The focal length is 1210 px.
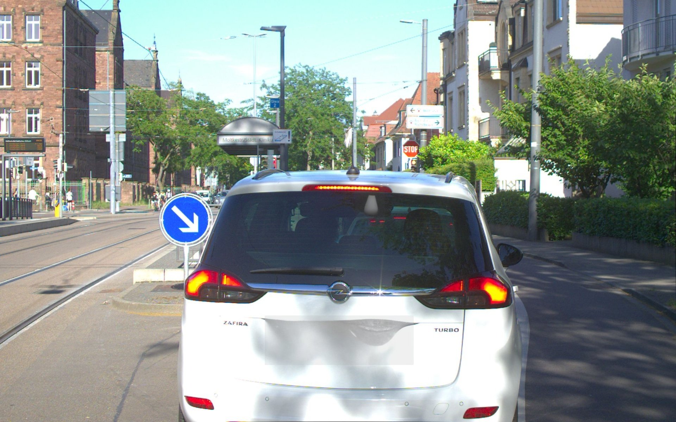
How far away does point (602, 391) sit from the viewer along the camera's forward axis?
9.59m

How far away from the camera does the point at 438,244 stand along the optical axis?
19.3 ft

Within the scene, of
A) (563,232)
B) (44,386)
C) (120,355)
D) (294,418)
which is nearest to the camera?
(294,418)

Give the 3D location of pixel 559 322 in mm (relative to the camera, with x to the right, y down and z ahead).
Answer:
(2685, 1380, 14470)

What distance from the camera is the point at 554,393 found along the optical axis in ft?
31.5

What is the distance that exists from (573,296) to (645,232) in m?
8.49

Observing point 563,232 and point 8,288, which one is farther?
point 563,232

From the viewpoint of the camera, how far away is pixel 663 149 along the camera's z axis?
2853 centimetres

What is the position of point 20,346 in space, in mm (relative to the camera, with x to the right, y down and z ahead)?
(-3070, 1356, 11745)

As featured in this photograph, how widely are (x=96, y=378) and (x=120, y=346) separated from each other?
1.88 metres

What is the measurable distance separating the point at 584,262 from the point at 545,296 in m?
7.42

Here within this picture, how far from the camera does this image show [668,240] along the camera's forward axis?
2420 cm

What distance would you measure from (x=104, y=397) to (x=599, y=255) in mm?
19837

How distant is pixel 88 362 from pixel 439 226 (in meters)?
5.73

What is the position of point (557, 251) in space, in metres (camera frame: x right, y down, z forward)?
(5.40, 1.09, 29.31)

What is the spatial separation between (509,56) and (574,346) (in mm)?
55194

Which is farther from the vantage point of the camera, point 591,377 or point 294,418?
point 591,377

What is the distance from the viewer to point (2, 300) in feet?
54.7

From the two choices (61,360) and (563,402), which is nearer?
(563,402)

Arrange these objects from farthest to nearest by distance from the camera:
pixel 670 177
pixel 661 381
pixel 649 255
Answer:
pixel 670 177, pixel 649 255, pixel 661 381

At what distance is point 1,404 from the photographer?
28.2 ft

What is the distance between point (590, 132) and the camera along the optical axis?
33664mm

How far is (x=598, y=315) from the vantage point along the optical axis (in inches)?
602
